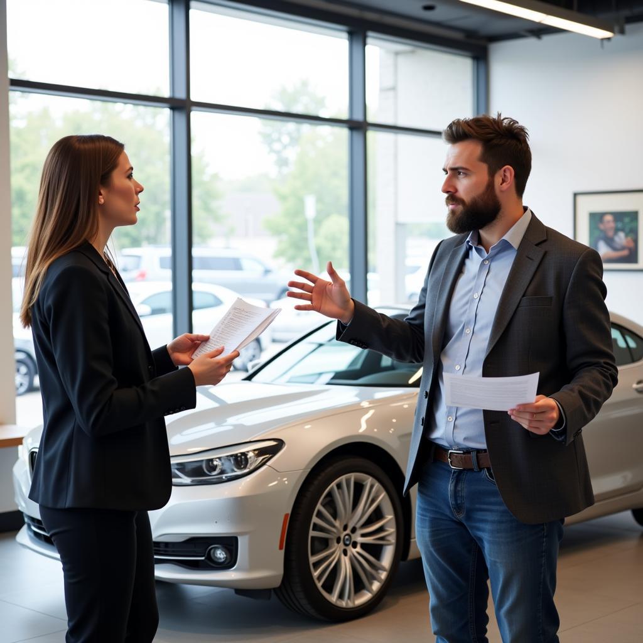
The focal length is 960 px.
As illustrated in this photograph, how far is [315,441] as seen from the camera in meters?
3.73

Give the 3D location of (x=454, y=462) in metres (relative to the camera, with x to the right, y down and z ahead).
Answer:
(0.33, 0.35, 2.40)

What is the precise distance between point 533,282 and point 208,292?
23.5ft

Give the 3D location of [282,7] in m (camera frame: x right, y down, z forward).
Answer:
(-0.31, -2.49, 7.66)

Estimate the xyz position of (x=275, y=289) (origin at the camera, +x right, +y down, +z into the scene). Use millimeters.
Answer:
(-478, -333, 10125)

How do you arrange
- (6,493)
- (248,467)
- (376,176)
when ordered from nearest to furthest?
(248,467), (6,493), (376,176)

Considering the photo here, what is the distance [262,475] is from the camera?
3.57 meters

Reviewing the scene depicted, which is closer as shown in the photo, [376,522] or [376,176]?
[376,522]

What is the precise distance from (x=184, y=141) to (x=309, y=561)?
4.17 m

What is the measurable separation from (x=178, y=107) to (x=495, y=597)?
213 inches

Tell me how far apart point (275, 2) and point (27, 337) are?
12.7 ft

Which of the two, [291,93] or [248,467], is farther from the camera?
[291,93]

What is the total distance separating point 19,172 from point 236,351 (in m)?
5.99

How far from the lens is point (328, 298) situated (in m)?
2.55

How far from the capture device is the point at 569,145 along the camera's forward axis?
29.6 feet

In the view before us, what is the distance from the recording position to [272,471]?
3.59 m

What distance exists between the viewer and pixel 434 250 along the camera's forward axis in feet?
9.01

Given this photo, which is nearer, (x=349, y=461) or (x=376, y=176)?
(x=349, y=461)

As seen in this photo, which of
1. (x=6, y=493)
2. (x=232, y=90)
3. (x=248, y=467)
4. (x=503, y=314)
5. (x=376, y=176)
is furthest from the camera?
(x=376, y=176)

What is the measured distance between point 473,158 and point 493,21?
6851mm

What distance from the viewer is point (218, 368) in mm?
2314

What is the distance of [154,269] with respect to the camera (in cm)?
877

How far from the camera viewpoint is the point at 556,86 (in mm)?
9062
